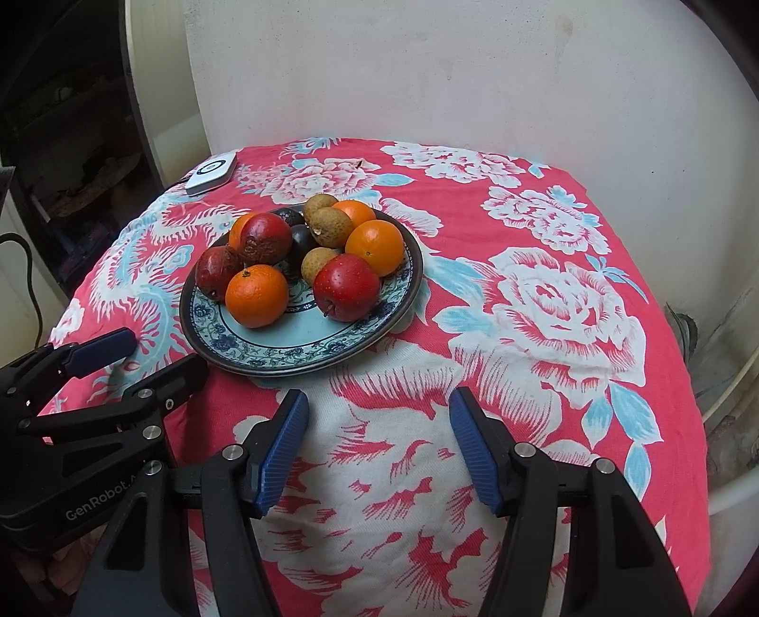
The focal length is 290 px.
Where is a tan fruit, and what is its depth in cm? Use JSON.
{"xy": [317, 257], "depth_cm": 15.2}
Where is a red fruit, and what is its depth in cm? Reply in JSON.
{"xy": [346, 288], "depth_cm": 13.0}
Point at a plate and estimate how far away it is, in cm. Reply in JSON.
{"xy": [304, 341], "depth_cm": 14.0}
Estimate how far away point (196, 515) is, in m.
0.087
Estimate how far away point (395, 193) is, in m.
0.243
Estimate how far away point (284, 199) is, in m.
0.244
